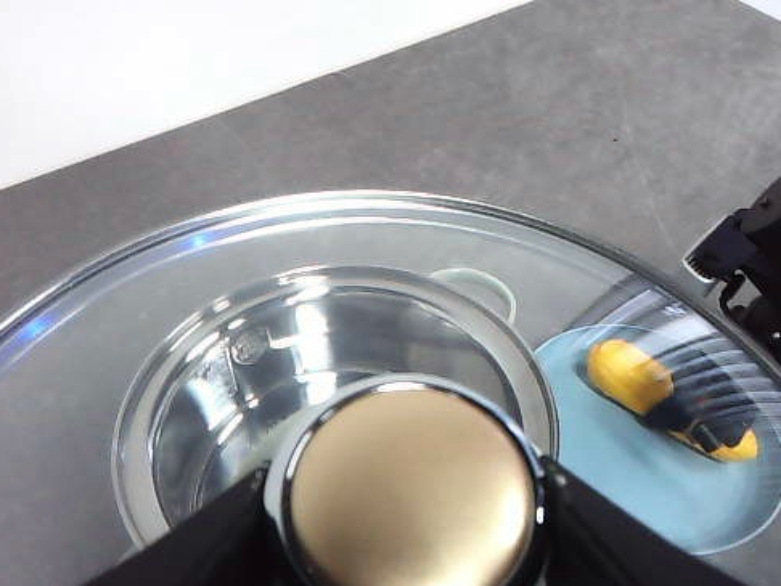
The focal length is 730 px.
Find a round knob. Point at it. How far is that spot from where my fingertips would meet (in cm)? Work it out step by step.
Where the fingertips would meet: pixel (406, 481), depth ≈ 13.3 cm
Round knob: pixel (412, 495), depth ≈ 10.4 cm
Forward = object depth − fingertip depth = 10.4 − 13.3 = -2.9 cm
Right of the fingertips ≈ 0.1 cm
Down from the fingertips ≈ -0.4 cm
Distance = √(forward² + right² + down²) = √((-2.9)² + 0.1² + (-0.4)²) = 2.9 cm
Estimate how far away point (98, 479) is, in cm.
52.7
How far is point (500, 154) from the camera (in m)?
0.77
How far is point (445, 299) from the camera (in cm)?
40.9
